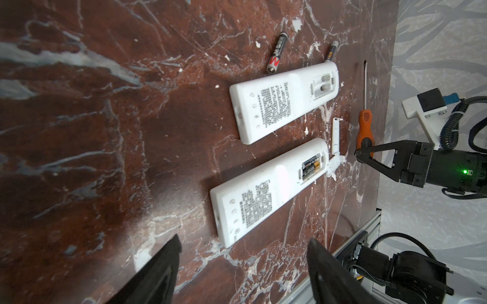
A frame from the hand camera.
(1) Identify whether the battery seen at 283,38 is left or right of the gripper in the image.
A) left B) right
Solution: B)
(2) How far ahead of your fingertips is the battery seen at 283,38, counting only the way the gripper faces?
A) 90 mm B) 381 mm C) 146 mm D) 236 mm
Solution: C)
(3) How far must I translate sideways so my jaws align with the screwdriver seen at 364,137?
A) right by 253 mm B) left by 253 mm
Solution: A)
(4) How far does the screwdriver seen at 364,137 lie from the point of view of this shot?
A) 2709 mm B) 1369 mm C) 692 mm D) 349 mm
Solution: D)
(5) In the gripper's own coordinates, how far up or down is the battery seen at 283,38 from its approach axis?
A) down by 106 mm B) up by 106 mm
Solution: B)
